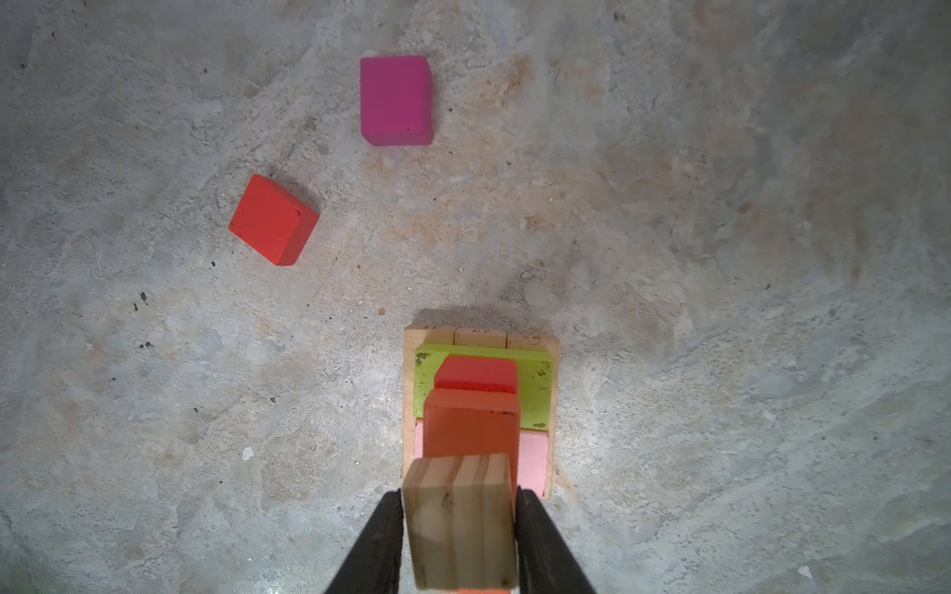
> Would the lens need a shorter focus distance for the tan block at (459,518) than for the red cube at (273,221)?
yes
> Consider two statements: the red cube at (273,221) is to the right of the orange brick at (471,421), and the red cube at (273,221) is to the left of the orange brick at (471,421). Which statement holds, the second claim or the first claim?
the second claim
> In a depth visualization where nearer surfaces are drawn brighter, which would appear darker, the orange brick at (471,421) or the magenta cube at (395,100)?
the magenta cube
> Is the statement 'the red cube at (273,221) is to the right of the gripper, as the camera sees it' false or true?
false
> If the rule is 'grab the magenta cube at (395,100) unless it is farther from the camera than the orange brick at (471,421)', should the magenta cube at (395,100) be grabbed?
no
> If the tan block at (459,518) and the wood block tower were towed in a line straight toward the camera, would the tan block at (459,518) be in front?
yes
